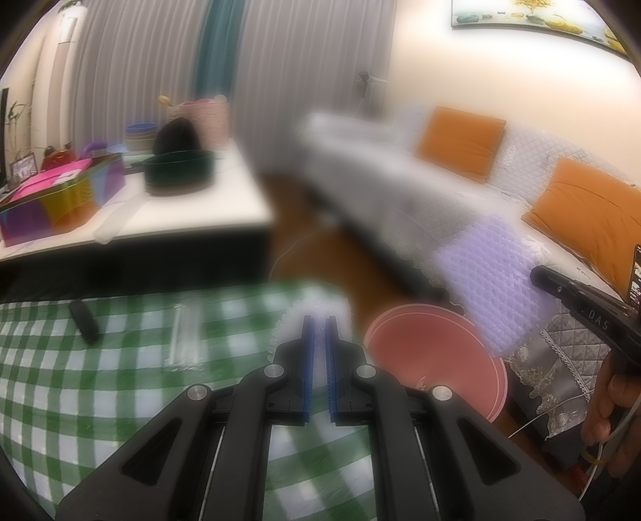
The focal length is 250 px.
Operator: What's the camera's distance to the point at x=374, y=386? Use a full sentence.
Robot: In this image, the depth of the point at x=374, y=386 is roughly 66 mm.
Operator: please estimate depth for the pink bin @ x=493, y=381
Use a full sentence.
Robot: From the viewpoint of this photo, the pink bin @ x=493, y=381 is 299 mm away.
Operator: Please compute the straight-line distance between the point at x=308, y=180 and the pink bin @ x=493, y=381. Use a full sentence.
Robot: The pink bin @ x=493, y=381 lies at a distance from the point at x=308, y=180 of about 1587 mm.
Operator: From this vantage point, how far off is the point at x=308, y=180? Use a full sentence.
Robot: The camera's distance to the point at x=308, y=180 comes out to 1642 mm.
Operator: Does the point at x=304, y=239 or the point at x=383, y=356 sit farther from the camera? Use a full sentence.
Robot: Depth comparison of the point at x=304, y=239 and the point at x=383, y=356: the farther is the point at x=304, y=239.
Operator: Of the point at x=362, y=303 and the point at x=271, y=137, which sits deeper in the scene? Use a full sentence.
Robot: Of the point at x=362, y=303 and the point at x=271, y=137, the more remote from the camera is the point at x=271, y=137.
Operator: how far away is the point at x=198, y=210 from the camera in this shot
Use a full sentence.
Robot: The z-distance from the camera to the point at x=198, y=210 is 312 mm.
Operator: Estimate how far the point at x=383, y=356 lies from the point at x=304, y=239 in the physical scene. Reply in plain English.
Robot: Straight-line distance, the point at x=304, y=239 to the point at x=383, y=356: 801 mm.
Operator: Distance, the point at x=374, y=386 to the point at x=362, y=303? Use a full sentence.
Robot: The 3D distance between the point at x=374, y=386 and the point at x=362, y=303 comes to 777 mm.
